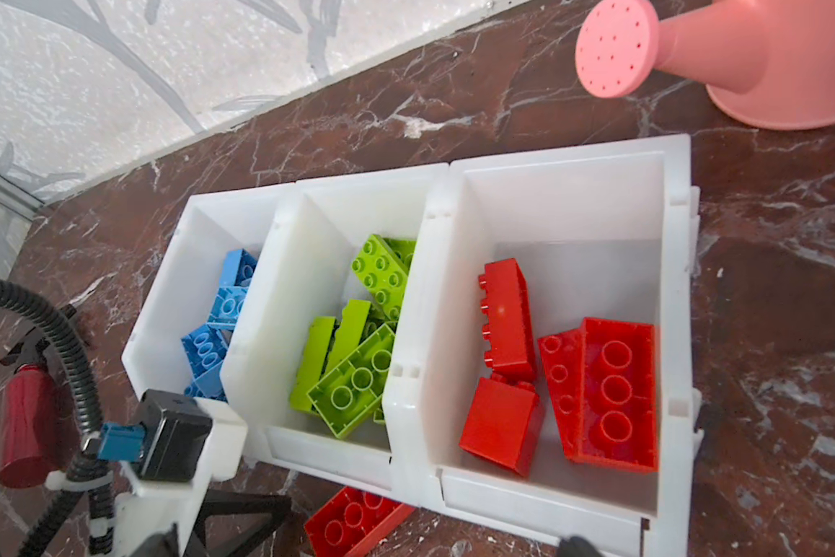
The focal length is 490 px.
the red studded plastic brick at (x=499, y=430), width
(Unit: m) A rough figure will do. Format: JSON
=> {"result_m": 0.04}
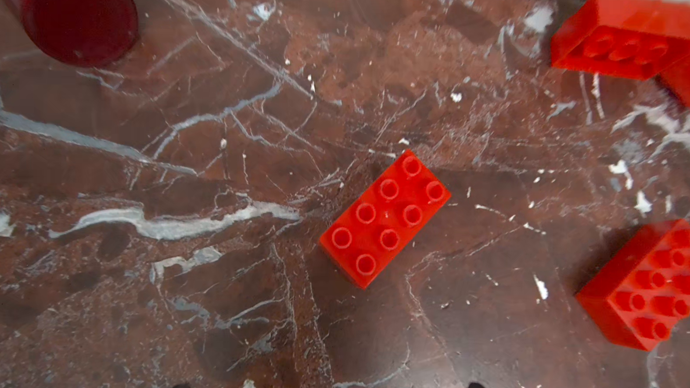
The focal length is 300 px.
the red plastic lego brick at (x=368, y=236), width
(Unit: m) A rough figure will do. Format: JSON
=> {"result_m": 0.03}
